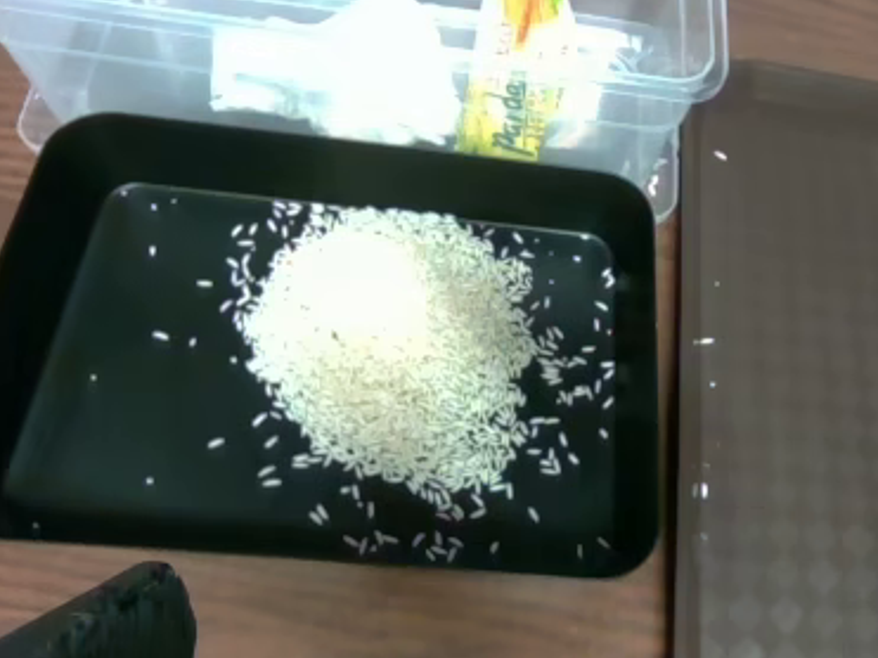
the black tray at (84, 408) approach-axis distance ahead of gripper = 20.4 centimeters
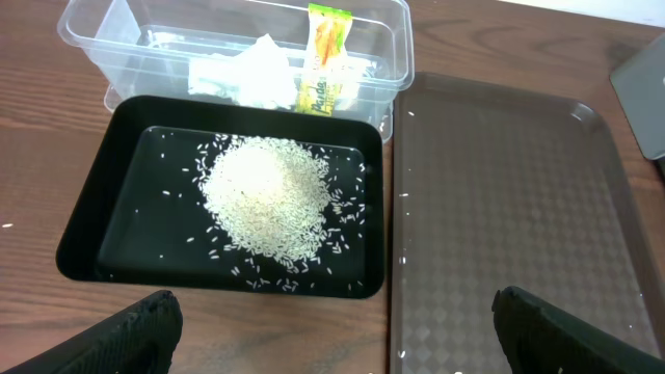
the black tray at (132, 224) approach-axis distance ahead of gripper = 20.4 centimeters
